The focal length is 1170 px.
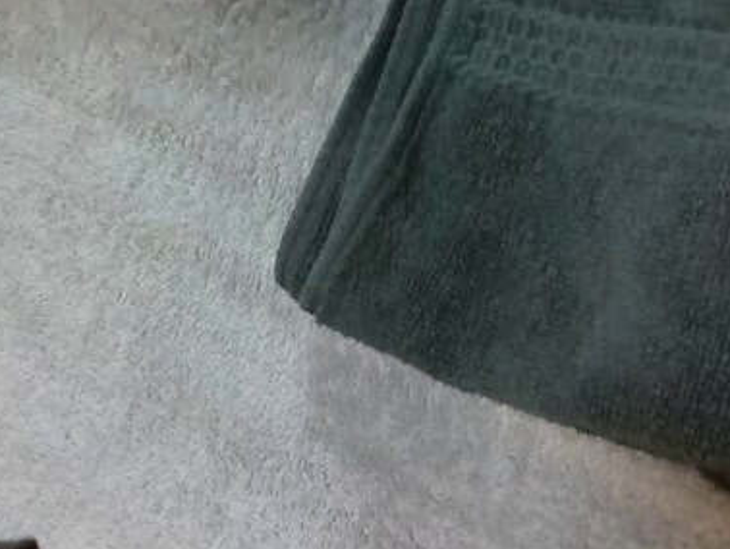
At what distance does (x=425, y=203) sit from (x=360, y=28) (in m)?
0.07

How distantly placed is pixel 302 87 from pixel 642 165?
0.12 m

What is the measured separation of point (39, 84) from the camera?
0.43m

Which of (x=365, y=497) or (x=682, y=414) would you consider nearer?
(x=682, y=414)

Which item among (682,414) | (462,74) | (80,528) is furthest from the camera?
(80,528)

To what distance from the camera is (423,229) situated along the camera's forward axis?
32.8cm

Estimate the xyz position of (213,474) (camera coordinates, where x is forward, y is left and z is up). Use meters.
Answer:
(0.374, 0.048, -0.063)

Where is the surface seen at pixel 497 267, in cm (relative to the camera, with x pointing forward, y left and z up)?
(32.0, -3.6, 0.2)

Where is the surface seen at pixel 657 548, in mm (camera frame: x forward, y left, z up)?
(305, -75, -70)

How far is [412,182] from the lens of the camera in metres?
0.33

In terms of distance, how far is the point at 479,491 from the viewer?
1.082ft

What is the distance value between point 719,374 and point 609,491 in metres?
0.05

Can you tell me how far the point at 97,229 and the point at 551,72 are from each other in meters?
0.17

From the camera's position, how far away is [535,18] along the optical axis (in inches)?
12.98

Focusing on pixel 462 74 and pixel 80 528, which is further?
pixel 80 528

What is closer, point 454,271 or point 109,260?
point 454,271

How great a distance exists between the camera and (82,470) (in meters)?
0.40

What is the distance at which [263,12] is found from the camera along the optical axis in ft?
1.25

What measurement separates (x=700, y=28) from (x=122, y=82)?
0.657 ft

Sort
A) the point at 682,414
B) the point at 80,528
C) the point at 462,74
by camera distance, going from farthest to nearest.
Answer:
the point at 80,528 > the point at 462,74 > the point at 682,414

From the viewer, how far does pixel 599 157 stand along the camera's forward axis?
31.1 cm

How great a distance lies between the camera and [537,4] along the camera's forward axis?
331 millimetres

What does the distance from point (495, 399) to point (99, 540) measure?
0.498ft
